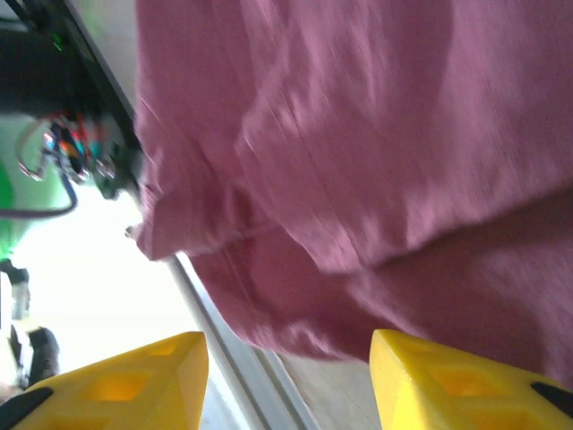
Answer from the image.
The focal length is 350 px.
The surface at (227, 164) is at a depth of 14.6 cm.
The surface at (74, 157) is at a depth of 29.1 cm.
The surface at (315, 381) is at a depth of 15.8 cm.
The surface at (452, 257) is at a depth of 9.6 cm.
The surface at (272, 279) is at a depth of 14.5 cm.
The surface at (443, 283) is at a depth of 9.9 cm.
